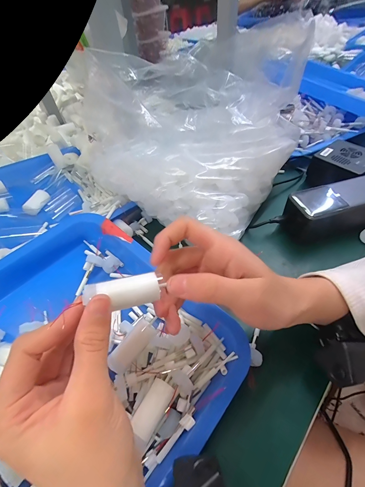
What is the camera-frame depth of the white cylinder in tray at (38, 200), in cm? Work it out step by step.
Opposite edges: (46, 192), (26, 213)
True size across the view ≈ 4.5 cm
Apparent size = √((46 − 26)² + (213 − 192)²) = 29 px
Focal length ≈ 240 px
Distance from the camera = focal length × true size ÷ apparent size = 240 × 4.5 ÷ 29 = 37.2 cm
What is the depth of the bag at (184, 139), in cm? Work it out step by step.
Opposite edges: (86, 130), (299, 130)
True size across the view ≈ 31.4 cm
Apparent size = 299 − 86 = 213 px
Distance from the camera = focal length × true size ÷ apparent size = 240 × 31.4 ÷ 213 = 35.4 cm
